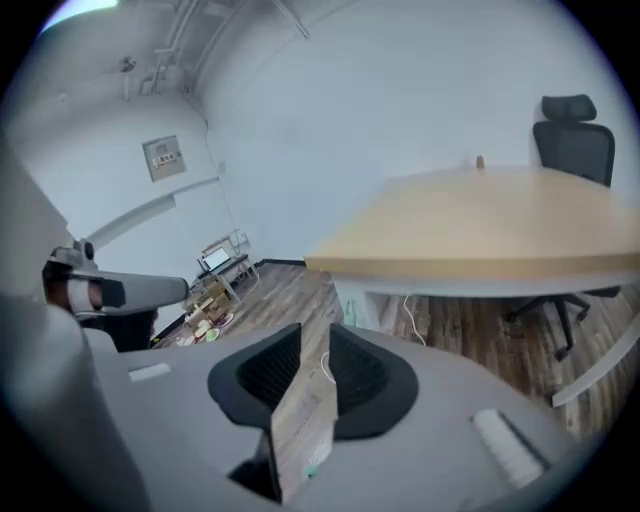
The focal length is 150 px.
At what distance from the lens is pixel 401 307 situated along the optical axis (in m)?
0.899

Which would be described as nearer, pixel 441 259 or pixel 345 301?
pixel 441 259

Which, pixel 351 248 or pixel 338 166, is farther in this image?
pixel 338 166

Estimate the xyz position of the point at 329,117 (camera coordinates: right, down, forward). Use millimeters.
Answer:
(84, -970, 877)

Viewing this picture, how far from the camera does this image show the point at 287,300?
4.429ft

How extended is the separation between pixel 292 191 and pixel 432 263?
56.14 inches

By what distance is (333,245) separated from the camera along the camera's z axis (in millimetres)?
232

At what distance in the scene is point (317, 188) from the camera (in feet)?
4.062

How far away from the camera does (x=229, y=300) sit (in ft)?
5.295

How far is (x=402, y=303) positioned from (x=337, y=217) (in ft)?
2.788

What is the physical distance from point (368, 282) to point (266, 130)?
1.605 metres

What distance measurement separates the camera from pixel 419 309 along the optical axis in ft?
2.728

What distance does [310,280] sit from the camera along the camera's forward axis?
5.018ft

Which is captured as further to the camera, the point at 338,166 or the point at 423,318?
the point at 338,166

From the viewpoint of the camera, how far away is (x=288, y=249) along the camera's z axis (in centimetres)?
182.2

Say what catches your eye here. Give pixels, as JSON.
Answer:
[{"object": "office chair", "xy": [576, 135]}]

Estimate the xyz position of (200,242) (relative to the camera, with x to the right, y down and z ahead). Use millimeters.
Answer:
(-1501, -124, 1656)

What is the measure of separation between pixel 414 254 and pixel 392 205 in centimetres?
23.9
